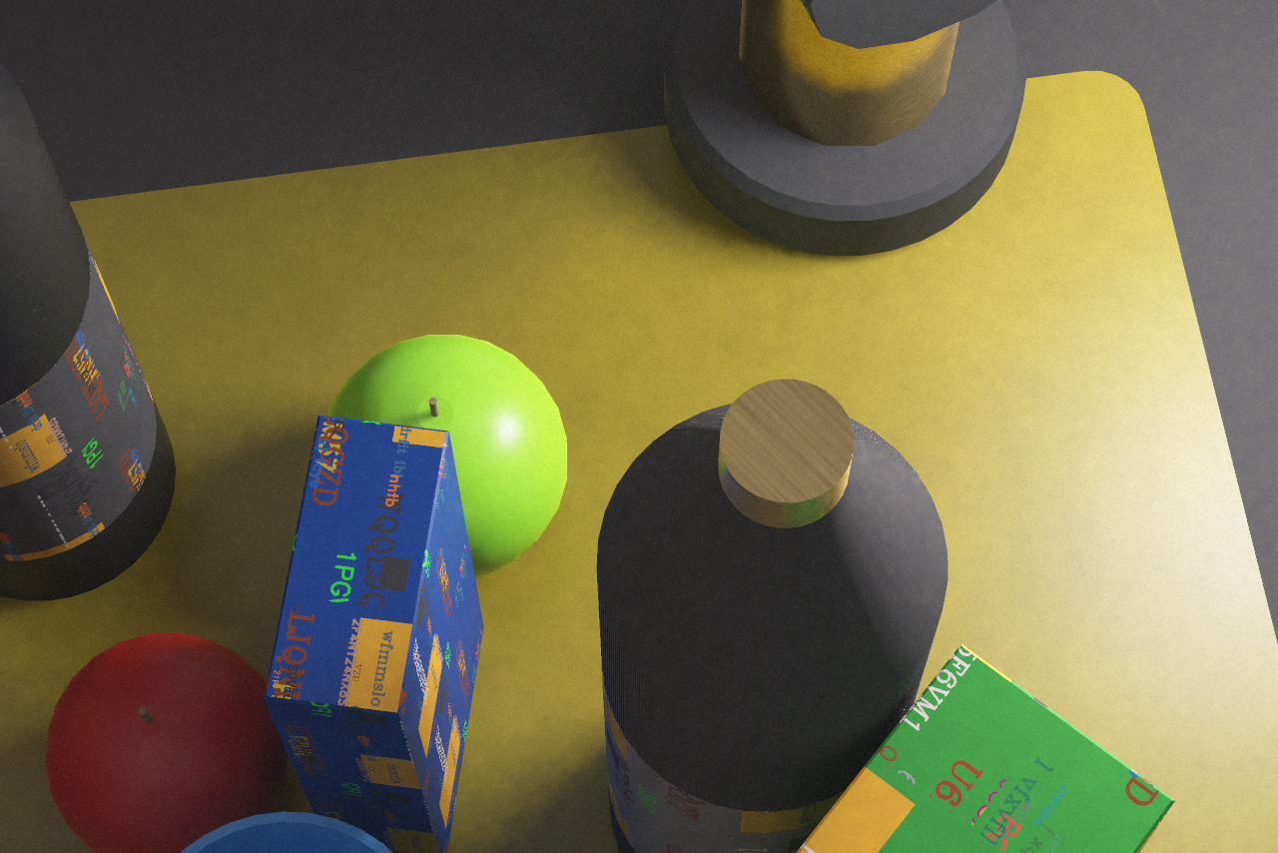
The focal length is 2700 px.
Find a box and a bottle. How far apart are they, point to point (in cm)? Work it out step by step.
Box: at (378, 633), depth ≈ 73.0 cm
Bottle: at (759, 620), depth ≈ 63.5 cm
Difference across the image ≈ 9.9 cm
Depth difference = 73.0 - 63.5 = 9.5 cm
Straight-line distance = √(difference across the image² + depth difference²) = √(9.9² + 9.5²) = 13.7 cm
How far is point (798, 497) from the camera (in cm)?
59.7
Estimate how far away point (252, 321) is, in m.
0.957
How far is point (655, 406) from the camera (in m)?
0.944
